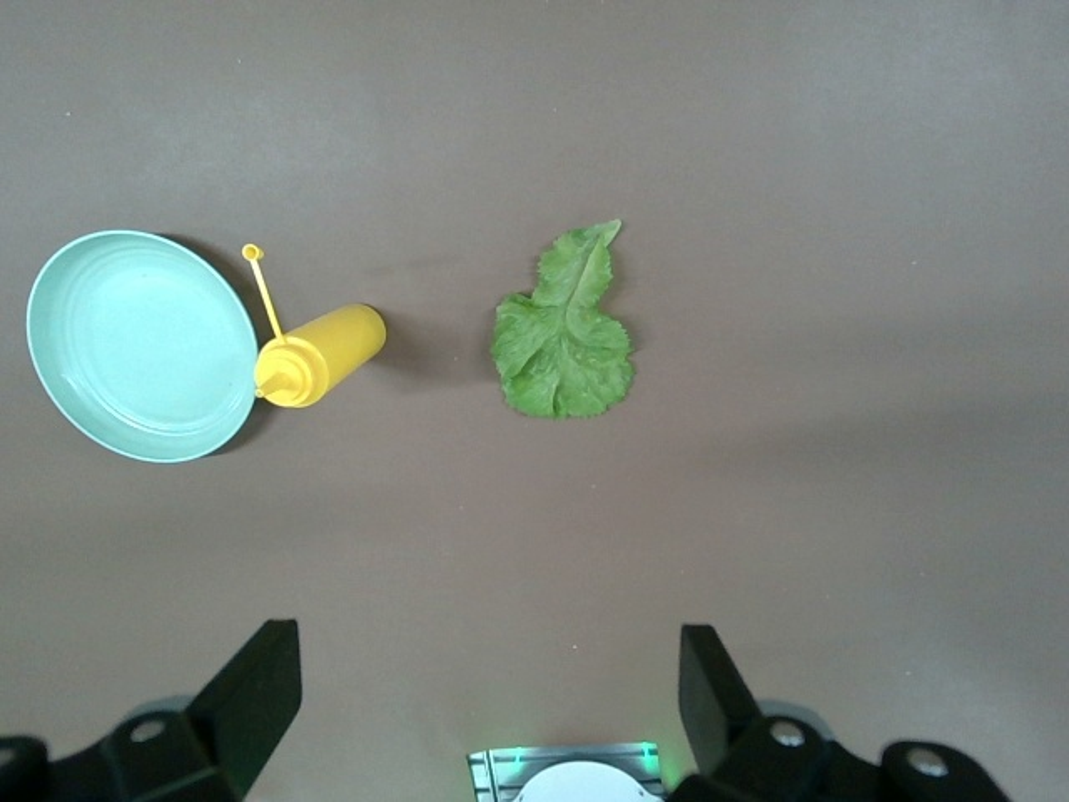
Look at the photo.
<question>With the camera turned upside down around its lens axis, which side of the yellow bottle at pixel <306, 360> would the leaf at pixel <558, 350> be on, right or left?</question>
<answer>Left</answer>
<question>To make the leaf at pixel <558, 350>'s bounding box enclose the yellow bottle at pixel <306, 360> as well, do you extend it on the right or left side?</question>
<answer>Left</answer>
